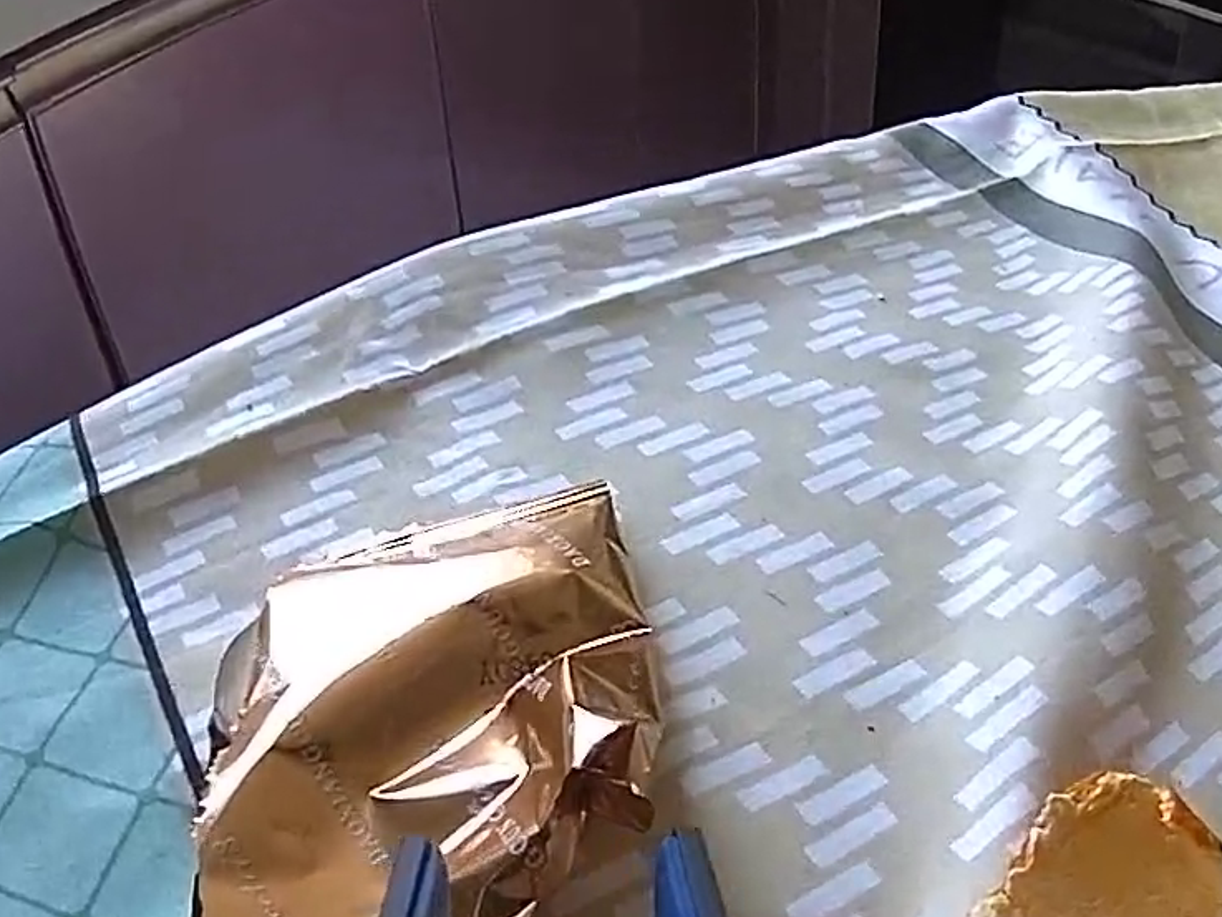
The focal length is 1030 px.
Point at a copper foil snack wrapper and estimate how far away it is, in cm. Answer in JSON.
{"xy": [456, 682], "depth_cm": 15.7}
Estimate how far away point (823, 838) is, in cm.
15.5
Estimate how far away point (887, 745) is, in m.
0.166
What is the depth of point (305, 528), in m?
0.209
